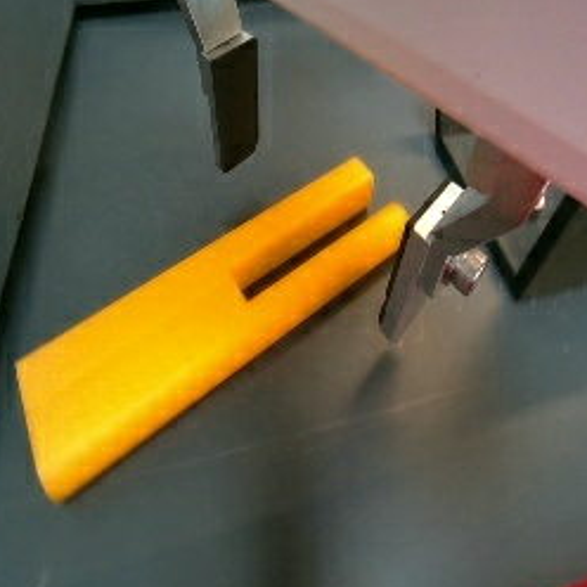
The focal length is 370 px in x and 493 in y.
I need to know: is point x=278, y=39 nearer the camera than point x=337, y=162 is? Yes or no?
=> no
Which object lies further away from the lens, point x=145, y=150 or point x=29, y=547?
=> point x=145, y=150
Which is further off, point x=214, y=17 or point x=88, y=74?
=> point x=88, y=74
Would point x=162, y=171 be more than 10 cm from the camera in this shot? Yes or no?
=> yes
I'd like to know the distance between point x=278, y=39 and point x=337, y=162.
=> 10.3 cm
